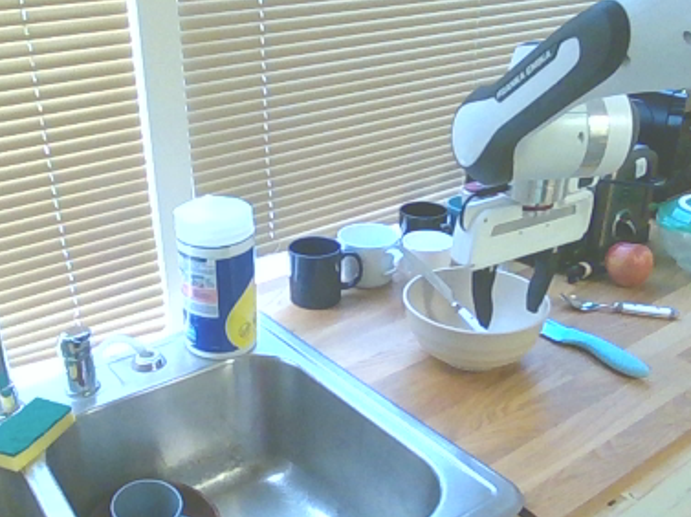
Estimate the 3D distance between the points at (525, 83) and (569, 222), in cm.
32.6
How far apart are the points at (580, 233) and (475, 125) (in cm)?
30.5
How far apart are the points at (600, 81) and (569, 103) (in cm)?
3.8
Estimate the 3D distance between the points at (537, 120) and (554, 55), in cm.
5.8
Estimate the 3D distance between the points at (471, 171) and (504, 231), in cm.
16.0
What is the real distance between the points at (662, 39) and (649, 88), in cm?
4.9
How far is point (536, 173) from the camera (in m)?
0.714
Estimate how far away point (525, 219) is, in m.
0.857
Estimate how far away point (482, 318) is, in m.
0.905
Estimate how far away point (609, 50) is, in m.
0.539
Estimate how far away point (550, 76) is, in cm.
59.6
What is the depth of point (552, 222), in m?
0.878
